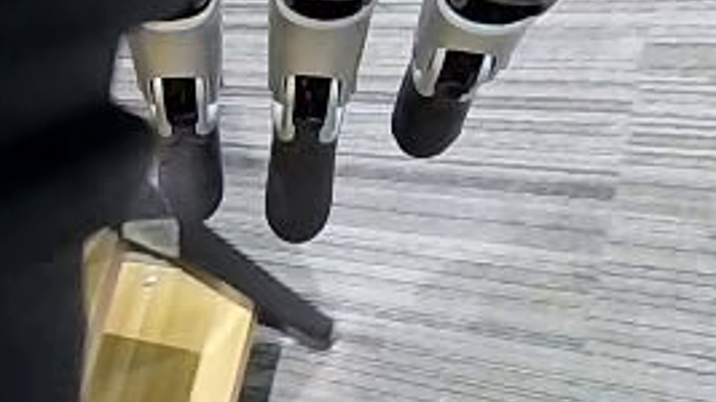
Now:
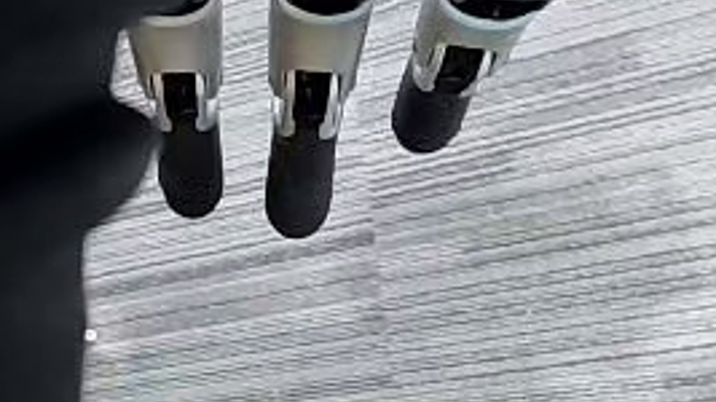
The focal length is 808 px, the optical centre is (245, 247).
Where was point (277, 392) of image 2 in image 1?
[456, 320]
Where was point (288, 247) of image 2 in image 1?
[513, 180]
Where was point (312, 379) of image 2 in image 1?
[497, 318]
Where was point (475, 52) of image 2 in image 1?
on the gripper
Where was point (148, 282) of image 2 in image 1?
[352, 172]
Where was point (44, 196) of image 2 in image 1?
on the gripper
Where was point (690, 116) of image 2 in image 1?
out of view
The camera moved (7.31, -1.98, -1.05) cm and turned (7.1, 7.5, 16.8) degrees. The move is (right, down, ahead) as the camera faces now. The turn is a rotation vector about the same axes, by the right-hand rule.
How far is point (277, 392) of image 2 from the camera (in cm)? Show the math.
Match in image 1: (456, 320)
Lens distortion: small
Without the rotation = (456, 320) rotated by (-7.1, -7.5, -16.8) degrees = (376, 369)
Parallax in x = 376 - 277 = 99 px
Pixels from centre = 376 - 245 = 131 px
Depth = (focal length * move right - pixels from centre * move ahead) / parallax = (808 * 7.31 - 131 * (-1.05)) / 99 = (5906.48 - (-137.55)) / 99 = 6044.03 / 99 = 61.1 cm
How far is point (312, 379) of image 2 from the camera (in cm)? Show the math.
Match in image 1: (497, 318)
Lens distortion: small
Without the rotation = (497, 318) rotated by (-7.1, -7.5, -16.8) degrees = (413, 355)
Parallax in x = 413 - 312 = 101 px
Pixels from centre = 413 - 245 = 168 px
Depth = (focal length * move right - pixels from centre * move ahead) / parallax = (808 * 7.31 - 168 * (-1.05)) / 101 = (5906.48 - (-176.4)) / 101 = 6082.88 / 101 = 60.2 cm
